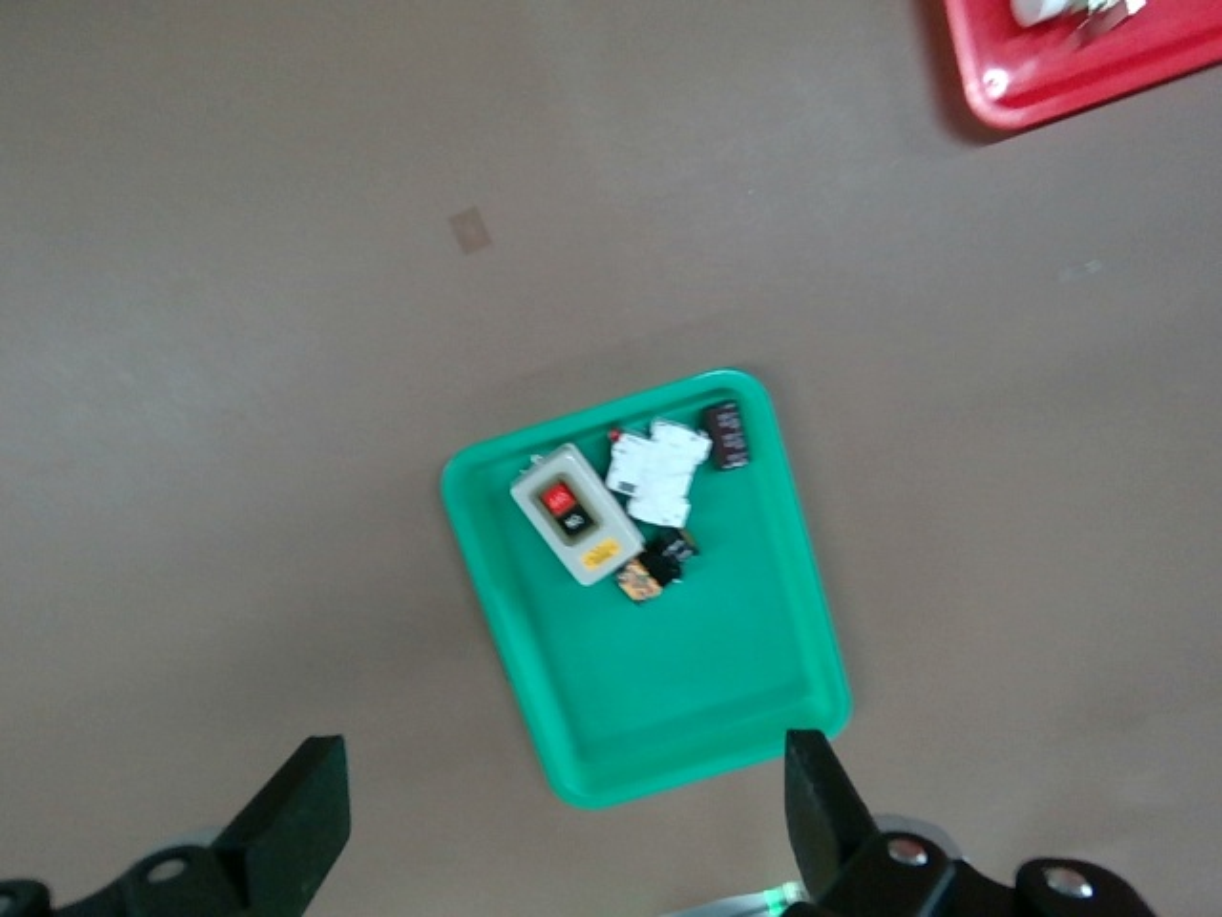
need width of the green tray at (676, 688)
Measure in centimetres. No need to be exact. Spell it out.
twenty-seven centimetres
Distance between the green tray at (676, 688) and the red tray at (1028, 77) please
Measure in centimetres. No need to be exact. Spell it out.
fifty-five centimetres
